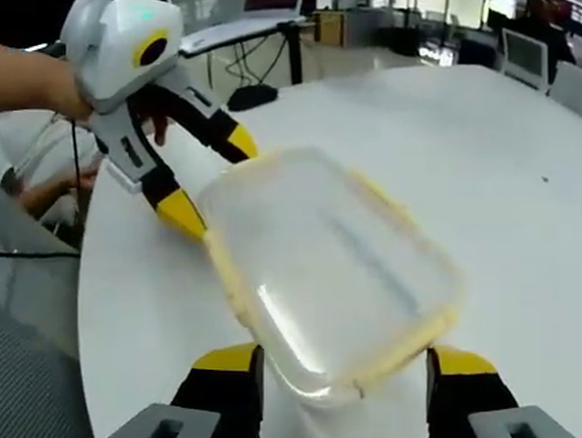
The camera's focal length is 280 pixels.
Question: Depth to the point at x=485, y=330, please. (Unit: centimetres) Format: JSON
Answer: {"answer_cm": 15.8}

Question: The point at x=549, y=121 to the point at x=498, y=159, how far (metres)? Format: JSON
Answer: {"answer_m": 0.346}

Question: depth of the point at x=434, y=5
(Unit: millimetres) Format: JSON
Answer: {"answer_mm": 3392}

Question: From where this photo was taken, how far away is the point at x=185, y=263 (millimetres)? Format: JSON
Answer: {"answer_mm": 248}

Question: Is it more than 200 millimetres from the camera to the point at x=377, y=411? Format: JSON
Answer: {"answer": false}

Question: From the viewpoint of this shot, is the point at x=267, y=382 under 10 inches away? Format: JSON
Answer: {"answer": true}

